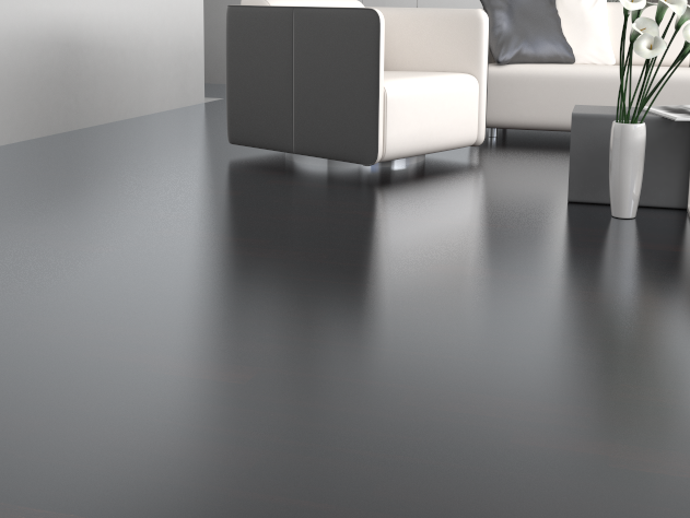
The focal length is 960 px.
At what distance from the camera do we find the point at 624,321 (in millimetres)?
2102

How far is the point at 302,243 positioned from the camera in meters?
2.75

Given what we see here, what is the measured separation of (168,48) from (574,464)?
4919mm

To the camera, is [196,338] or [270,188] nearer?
[196,338]

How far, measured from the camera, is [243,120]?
418cm

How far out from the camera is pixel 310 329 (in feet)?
6.71

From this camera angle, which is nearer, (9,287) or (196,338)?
(196,338)

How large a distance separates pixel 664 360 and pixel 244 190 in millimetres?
1940

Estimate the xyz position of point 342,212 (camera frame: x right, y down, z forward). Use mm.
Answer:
(-7, -153, 3150)

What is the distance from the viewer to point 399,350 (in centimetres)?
193

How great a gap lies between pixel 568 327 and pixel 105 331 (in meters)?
0.97

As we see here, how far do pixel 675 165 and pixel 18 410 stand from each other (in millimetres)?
2338

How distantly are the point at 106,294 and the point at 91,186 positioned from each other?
1371 millimetres

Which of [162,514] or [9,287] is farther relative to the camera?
[9,287]

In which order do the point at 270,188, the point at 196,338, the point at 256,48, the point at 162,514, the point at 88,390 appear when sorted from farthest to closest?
the point at 256,48 > the point at 270,188 > the point at 196,338 > the point at 88,390 > the point at 162,514

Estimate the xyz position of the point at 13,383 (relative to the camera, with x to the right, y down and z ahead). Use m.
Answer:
(-0.59, 0.22, 1.77)

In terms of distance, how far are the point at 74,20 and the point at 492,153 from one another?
2260 millimetres

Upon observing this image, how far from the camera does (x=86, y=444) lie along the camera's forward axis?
5.03 feet

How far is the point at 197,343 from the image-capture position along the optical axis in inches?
77.3

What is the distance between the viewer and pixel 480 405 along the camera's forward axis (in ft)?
5.49

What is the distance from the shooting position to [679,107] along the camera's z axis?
3.33 m

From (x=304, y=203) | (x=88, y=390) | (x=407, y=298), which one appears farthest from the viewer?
(x=304, y=203)

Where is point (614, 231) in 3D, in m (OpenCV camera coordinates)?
(0.82, -0.09, 2.92)
